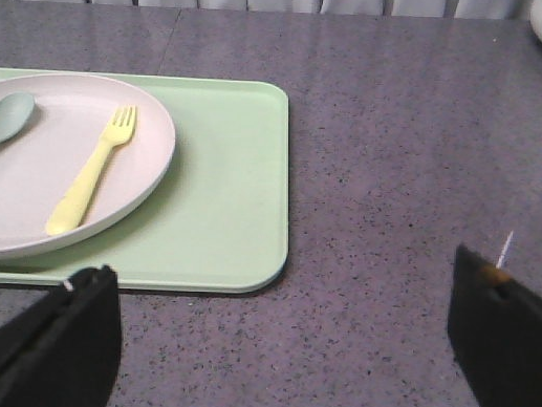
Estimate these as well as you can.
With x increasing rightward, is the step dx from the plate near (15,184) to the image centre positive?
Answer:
yes
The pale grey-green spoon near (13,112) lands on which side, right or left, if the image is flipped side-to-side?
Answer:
right
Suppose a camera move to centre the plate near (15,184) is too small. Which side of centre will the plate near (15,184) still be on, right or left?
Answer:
left
